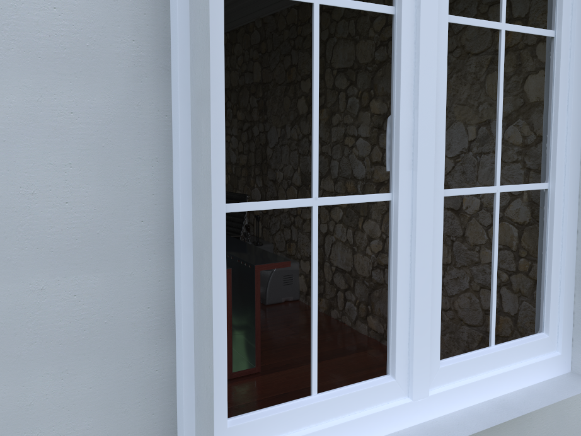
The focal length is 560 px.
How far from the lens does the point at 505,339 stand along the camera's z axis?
10.8 feet

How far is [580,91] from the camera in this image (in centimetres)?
199

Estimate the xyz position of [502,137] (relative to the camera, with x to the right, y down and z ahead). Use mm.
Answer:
(1218, -461, 3156)

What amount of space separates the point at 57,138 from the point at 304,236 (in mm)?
3993

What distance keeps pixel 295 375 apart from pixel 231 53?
400 centimetres

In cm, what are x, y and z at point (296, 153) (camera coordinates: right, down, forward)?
(6, -61, 523)

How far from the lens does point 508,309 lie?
3.23 metres

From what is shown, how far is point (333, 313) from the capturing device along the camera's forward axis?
192 inches

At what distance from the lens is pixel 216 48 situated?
1320 mm

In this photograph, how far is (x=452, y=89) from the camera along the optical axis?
11.3ft

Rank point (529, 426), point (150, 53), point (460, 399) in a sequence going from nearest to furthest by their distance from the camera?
point (150, 53) → point (460, 399) → point (529, 426)

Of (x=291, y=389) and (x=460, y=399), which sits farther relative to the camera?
(x=291, y=389)

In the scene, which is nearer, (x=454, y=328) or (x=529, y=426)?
(x=529, y=426)

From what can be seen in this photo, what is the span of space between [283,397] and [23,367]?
2321 mm

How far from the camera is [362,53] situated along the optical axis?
4.23 m

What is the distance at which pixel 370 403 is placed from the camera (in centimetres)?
170

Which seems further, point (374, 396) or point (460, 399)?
point (460, 399)

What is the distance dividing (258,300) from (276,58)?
273 cm

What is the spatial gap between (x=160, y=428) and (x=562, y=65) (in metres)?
1.77

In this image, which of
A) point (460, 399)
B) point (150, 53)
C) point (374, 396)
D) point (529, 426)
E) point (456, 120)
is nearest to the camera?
point (150, 53)

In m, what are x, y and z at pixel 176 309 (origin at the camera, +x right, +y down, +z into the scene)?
(-0.28, 0.22, 1.39)

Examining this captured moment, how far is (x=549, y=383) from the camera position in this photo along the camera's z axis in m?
2.06

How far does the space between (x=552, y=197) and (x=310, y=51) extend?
3293 millimetres
